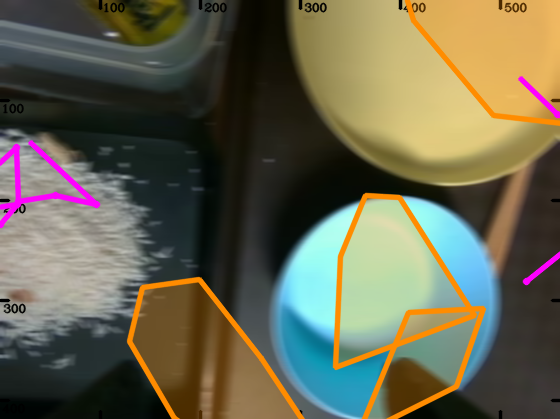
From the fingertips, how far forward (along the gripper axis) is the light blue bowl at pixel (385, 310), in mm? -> 143
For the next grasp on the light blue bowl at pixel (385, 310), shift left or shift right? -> right
